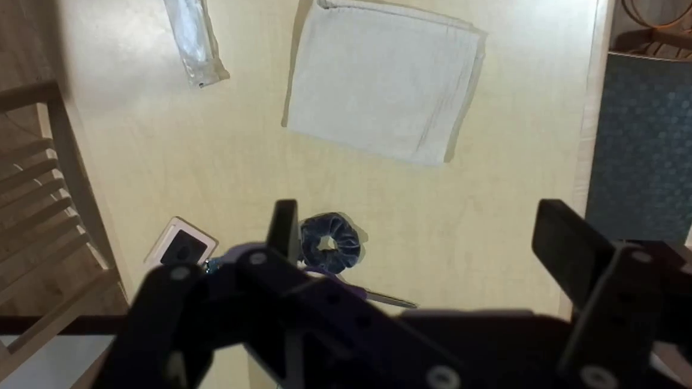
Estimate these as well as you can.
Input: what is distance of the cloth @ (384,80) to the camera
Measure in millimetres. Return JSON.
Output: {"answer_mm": 575}
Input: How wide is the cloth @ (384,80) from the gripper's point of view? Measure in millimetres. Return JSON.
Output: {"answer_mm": 248}
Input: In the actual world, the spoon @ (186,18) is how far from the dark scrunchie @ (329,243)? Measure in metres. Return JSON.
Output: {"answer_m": 0.38}
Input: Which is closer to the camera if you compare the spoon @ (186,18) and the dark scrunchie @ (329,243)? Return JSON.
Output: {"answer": "spoon"}
